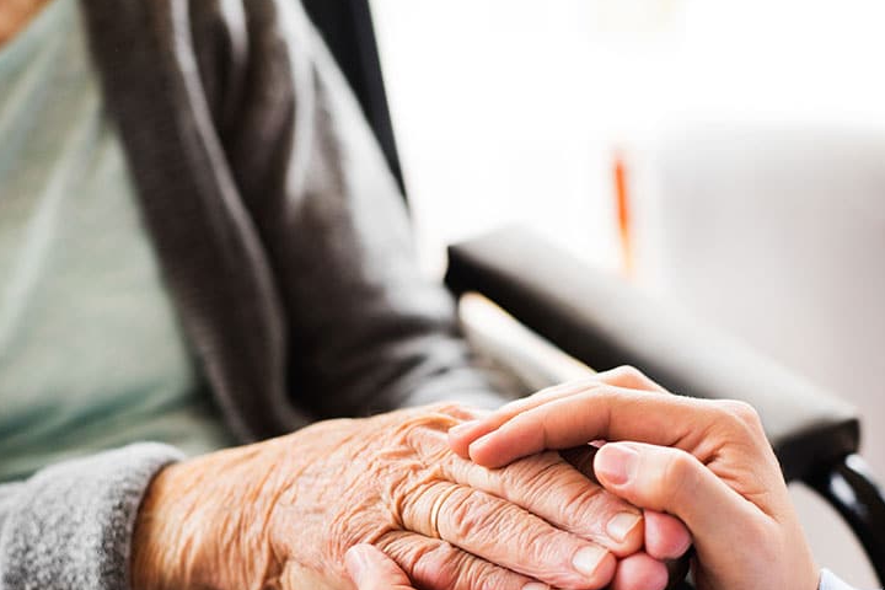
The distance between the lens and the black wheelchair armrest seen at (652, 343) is 0.801 metres.
